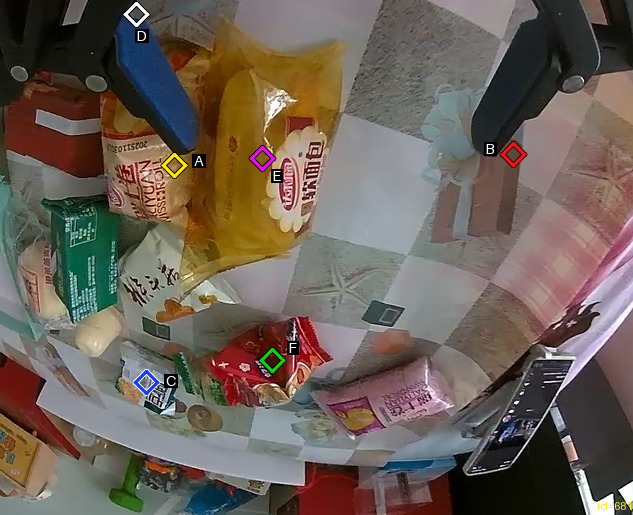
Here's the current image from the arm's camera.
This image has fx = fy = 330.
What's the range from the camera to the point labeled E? Approximately 10.5 centimeters.
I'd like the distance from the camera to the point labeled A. Approximately 12.3 centimeters.
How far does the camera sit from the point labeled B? Approximately 14.5 centimeters.
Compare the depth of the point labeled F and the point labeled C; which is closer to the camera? The point labeled F.
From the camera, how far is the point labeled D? Approximately 10.7 centimeters.
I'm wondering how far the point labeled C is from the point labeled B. Approximately 31.1 centimeters.
